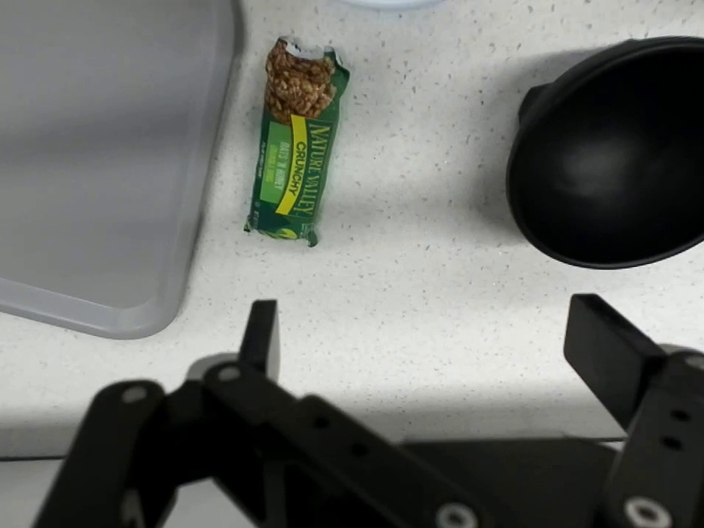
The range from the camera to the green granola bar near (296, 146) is 0.301 m.
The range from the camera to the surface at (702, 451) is 0.084 m.
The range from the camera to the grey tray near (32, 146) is 0.327 m.
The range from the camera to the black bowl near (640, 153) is 0.314 m.
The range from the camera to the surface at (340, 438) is 0.086 m.
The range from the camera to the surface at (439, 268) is 0.386 m.
